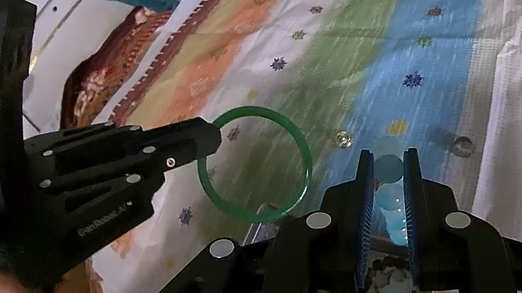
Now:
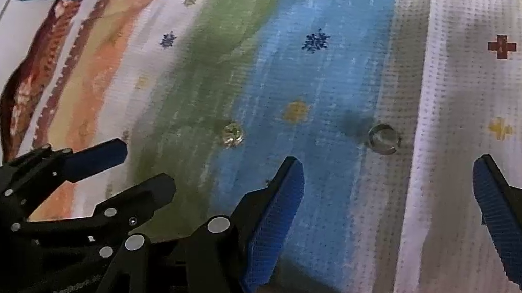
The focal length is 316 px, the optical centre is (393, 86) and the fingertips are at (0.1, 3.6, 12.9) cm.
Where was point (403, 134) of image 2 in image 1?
[476, 145]
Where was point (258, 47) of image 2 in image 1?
[365, 81]
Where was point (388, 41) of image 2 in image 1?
[466, 85]
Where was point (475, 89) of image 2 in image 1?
out of view
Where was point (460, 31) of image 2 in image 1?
[515, 81]
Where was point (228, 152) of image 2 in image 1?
[339, 152]
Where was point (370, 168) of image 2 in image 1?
[452, 166]
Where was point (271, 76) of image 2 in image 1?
[376, 102]
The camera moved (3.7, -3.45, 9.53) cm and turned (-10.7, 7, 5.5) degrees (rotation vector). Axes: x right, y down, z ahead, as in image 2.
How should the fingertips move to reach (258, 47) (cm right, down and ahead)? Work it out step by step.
Match in image 1: (365, 81)
Lens distortion: too large to triangulate
Depth ≈ 25.0 cm
Right of the camera ≈ -11.5 cm
Down from the camera ≈ -3.3 cm
Offset = (right, down, depth) - fingertips = (-11.5, -3.3, 25.0) - (0.1, 3.6, 12.9) = (-11.6, -6.9, 12.1) cm
Is that point where the fingertips would close? no
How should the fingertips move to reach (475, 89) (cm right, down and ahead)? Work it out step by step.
Match in image 1: out of view, so can't triangulate
Depth ≈ 20.0 cm
Right of the camera = (x - centre x) * depth / focal length = (475 - 393) * 20.0 / 316 = 5.2 cm
Down from the camera = (y - centre y) * depth / focal length = (89 - 86) * 20.0 / 316 = 0.2 cm
Offset = (right, down, depth) - fingertips = (5.2, 0.2, 20.0) - (0.1, 3.6, 12.9) = (5.1, -3.4, 7.1) cm
Is that point where the fingertips would close? no
